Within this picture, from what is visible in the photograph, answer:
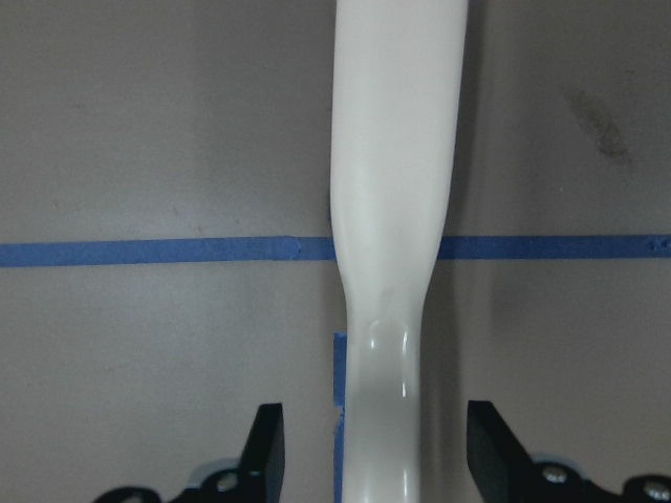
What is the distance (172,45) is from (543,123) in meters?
0.153

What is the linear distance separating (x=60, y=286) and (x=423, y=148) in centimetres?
16.2

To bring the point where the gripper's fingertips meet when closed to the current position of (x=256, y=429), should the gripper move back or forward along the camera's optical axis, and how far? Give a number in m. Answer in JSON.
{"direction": "back", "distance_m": 0.024}

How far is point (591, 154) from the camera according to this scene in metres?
0.203

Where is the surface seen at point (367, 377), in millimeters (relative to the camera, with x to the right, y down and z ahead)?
(11, 46, 178)

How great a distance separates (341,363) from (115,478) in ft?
0.387

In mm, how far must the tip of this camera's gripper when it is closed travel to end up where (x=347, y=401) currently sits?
26

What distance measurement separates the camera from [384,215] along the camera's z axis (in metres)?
0.170

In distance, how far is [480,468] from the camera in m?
0.139

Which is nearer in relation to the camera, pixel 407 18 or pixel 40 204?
pixel 407 18

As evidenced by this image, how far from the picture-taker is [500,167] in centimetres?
20.3

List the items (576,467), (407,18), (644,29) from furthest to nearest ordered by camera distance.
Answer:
1. (576,467)
2. (644,29)
3. (407,18)

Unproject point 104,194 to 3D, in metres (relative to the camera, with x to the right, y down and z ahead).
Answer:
(-0.097, -0.024, 0.202)

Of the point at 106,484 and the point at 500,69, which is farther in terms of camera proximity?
the point at 106,484

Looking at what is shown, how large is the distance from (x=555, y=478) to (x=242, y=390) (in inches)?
5.65

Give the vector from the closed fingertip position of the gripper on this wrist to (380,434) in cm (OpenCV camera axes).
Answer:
(0.4, 0.9, 1.8)

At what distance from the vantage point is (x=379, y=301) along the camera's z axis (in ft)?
0.575

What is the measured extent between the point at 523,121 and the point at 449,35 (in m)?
0.057

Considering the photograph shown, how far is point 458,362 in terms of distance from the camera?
216mm

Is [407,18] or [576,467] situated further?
[576,467]

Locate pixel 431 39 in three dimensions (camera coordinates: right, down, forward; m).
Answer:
(0.031, -0.071, 0.163)

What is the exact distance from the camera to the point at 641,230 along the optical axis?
209 millimetres

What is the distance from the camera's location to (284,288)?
0.210 meters

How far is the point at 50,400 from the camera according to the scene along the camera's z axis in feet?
0.712

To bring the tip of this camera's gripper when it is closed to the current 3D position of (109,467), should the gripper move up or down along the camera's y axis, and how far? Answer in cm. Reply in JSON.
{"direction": "down", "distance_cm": 4.2}

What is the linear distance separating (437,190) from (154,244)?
0.119 m

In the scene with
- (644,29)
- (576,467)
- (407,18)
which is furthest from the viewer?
(576,467)
